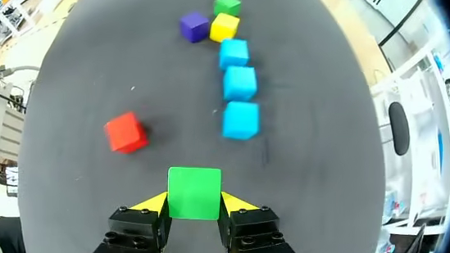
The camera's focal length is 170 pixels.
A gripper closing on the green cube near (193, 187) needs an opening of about 29mm.
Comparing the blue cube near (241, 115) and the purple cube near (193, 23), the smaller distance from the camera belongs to the blue cube.
